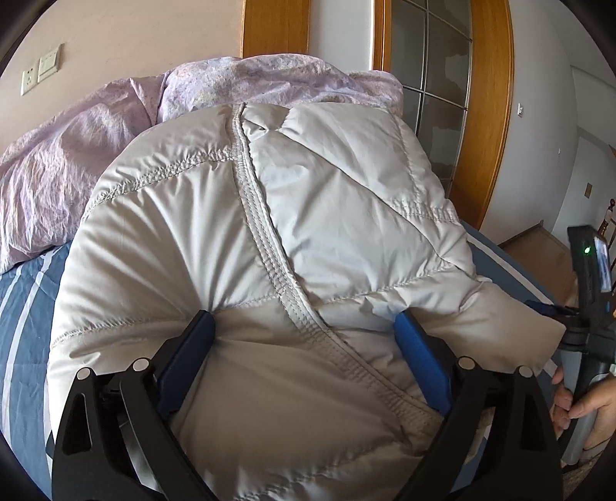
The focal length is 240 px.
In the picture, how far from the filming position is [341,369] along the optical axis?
0.311ft

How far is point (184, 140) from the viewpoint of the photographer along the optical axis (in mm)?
124

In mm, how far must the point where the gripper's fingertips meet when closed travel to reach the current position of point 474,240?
404

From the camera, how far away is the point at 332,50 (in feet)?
1.50

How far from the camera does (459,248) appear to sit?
0.376 ft

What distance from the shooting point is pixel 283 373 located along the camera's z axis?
0.09 meters

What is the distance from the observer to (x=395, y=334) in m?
0.11

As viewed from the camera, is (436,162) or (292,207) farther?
(436,162)

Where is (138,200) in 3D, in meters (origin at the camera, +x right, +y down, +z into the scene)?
(-0.099, -0.029, 0.110)

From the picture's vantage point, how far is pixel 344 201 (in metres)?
0.12

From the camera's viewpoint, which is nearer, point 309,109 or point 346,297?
point 346,297

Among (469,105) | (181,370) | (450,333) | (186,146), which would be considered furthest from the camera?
(469,105)

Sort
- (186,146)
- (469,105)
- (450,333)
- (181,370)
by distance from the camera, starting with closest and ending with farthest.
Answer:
(181,370), (450,333), (186,146), (469,105)

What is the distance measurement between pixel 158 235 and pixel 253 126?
0.09 metres

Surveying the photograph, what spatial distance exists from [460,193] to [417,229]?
1499 mm

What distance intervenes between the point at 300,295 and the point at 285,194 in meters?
0.05

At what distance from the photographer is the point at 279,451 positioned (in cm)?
6.2

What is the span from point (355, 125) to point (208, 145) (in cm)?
9.3

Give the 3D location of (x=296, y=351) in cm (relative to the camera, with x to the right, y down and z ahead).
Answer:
(-0.5, 4.6, 10.0)

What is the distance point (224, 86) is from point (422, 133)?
1.09m

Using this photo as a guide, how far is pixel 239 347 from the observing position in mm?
102

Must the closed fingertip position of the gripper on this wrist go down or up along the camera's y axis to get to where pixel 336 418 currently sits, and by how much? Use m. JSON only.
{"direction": "down", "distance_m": 0.032}

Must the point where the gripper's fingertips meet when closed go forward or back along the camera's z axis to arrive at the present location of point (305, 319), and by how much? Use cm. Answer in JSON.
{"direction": "back", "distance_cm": 2.4}

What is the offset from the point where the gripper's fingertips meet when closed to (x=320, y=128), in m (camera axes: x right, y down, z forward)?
(0.009, -0.109, 0.002)

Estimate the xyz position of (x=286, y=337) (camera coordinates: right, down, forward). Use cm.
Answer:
(-1.0, 4.1, 10.5)

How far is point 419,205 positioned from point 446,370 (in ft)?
0.29

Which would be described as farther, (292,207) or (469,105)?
(469,105)
